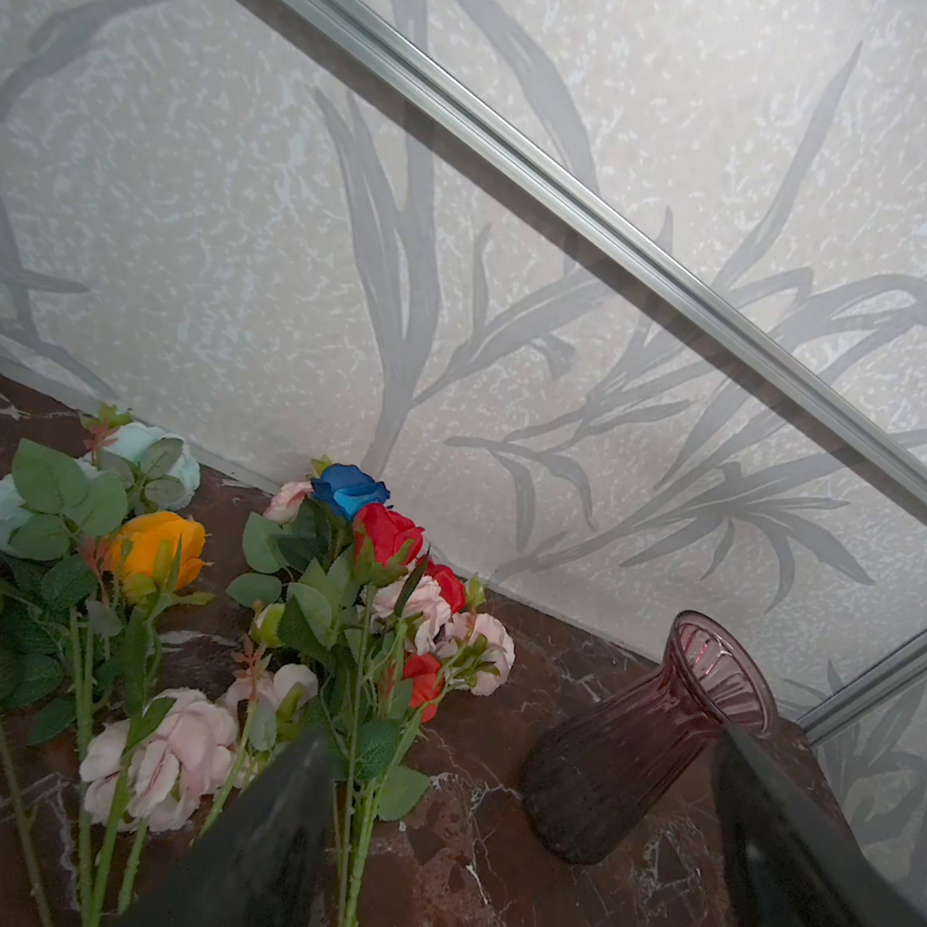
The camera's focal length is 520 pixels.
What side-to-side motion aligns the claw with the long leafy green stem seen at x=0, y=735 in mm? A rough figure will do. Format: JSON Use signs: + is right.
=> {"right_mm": -289}
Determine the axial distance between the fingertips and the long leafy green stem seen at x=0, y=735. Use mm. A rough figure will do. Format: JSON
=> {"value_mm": 137}
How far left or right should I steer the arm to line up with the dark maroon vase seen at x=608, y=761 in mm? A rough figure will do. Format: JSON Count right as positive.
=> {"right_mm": 73}
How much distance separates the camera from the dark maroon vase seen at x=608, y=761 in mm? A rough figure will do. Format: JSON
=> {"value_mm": 413}
